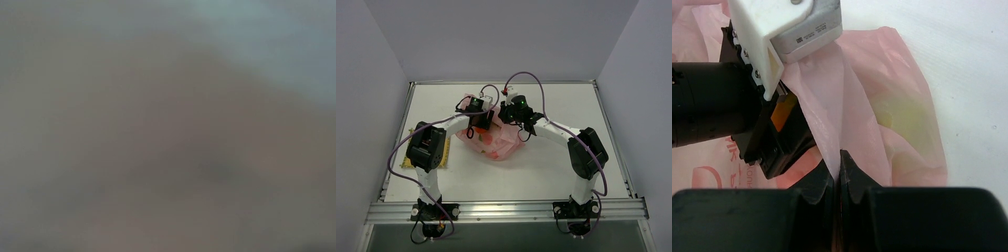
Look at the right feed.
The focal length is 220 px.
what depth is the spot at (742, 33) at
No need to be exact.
12cm
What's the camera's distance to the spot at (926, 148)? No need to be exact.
25cm
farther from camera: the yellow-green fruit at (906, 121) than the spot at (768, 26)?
yes
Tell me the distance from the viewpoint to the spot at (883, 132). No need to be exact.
24cm
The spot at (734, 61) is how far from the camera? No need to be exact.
15cm
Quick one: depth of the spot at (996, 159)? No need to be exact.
23cm
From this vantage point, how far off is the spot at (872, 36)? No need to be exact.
28cm
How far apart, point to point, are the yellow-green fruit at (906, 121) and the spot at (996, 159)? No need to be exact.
10cm
